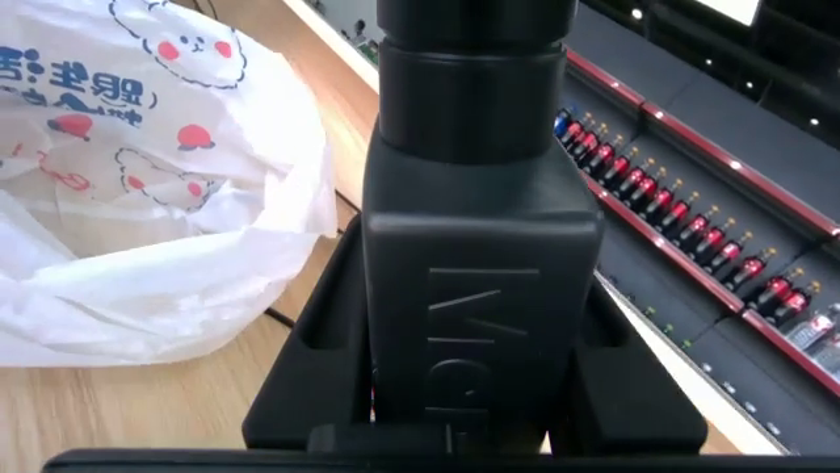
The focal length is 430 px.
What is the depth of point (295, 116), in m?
0.314
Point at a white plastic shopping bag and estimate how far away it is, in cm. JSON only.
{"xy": [167, 197], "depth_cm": 32.8}
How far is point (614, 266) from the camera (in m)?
2.003
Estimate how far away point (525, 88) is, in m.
0.065
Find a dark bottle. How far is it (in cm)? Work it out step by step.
Position in the image: (771, 294)
Edges: (756, 309), (797, 268)
Apparent size = √((797 - 756)² + (309 - 268)²) = 58 px
Real size ≈ 22.1 cm
Distance = focal length × real size / apparent size = 430 × 22.1 / 58 = 163.8 cm
